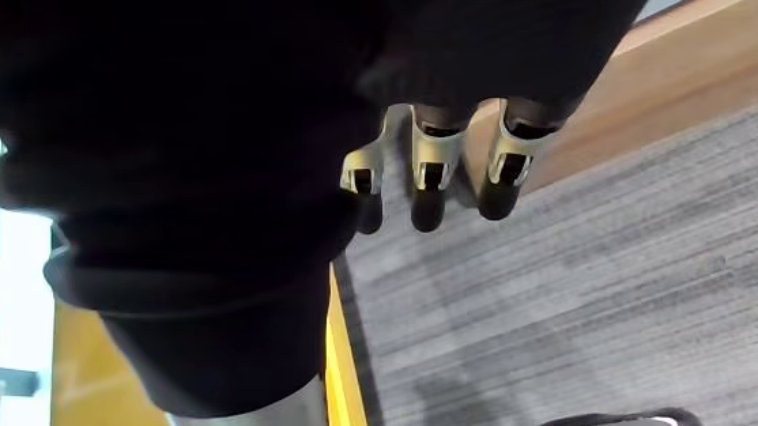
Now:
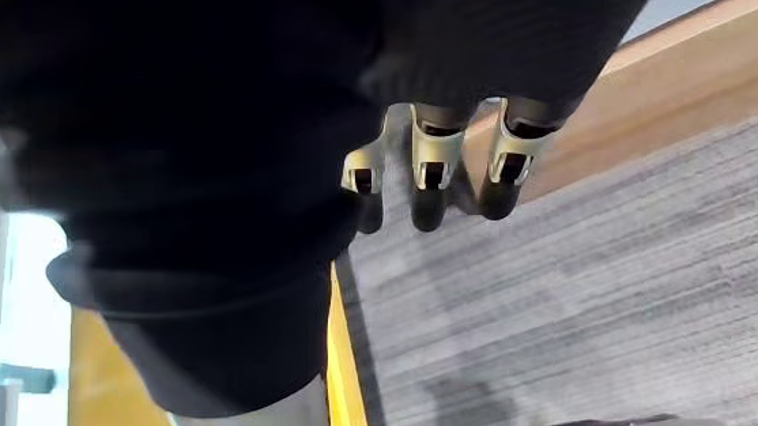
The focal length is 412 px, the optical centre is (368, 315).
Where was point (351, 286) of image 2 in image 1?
[346, 282]
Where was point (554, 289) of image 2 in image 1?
[556, 281]
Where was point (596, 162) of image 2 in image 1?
[596, 153]
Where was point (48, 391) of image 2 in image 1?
[30, 393]
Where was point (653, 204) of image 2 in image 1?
[654, 195]
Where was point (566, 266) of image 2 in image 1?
[568, 257]
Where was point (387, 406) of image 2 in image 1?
[385, 403]
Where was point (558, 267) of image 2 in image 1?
[559, 259]
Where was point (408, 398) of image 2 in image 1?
[406, 395]
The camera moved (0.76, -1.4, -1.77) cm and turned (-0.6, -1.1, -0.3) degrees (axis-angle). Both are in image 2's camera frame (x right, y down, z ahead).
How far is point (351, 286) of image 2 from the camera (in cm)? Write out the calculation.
In image 1: (346, 282)
Lens distortion: small
With the camera's turn undone = (346, 282) rotated by (0.6, 1.1, 0.3) degrees = (354, 278)
Shift in y = 278 - 286 = -8 px, too small to triangulate
Depth by eye ≈ 74.3 cm
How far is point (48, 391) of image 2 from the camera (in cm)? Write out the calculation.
In image 1: (30, 393)
Lens distortion: small
With the camera's turn undone = (30, 393) rotated by (0.6, 1.1, 0.3) degrees = (43, 386)
Shift in x = 43 - 48 = -5 px, too small to triangulate
Depth by eye ≈ 93.7 cm
